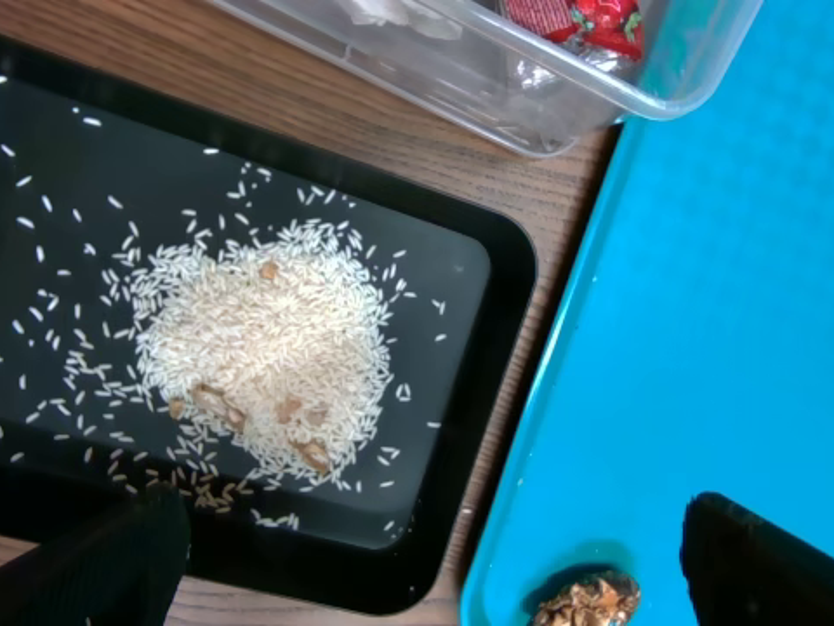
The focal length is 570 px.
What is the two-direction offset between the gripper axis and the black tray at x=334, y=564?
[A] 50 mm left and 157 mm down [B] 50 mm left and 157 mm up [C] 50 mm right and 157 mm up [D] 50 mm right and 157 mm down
A
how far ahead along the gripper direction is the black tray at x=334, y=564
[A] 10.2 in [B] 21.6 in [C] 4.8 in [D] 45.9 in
C
